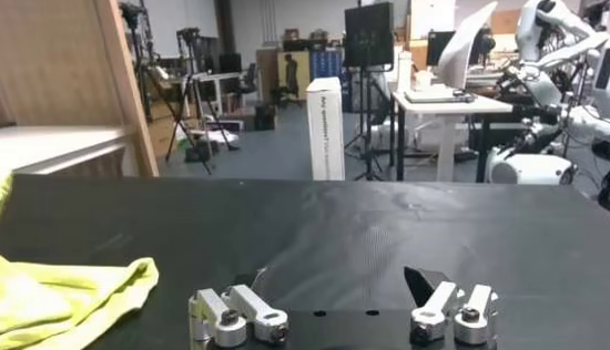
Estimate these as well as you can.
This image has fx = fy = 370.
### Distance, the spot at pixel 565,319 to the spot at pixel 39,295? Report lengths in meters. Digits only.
0.43

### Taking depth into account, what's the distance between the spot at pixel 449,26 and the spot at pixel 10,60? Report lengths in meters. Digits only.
6.78

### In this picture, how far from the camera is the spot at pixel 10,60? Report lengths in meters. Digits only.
1.58

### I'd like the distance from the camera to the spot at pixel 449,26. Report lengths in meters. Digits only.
6.66

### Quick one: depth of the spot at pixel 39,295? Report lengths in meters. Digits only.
0.31

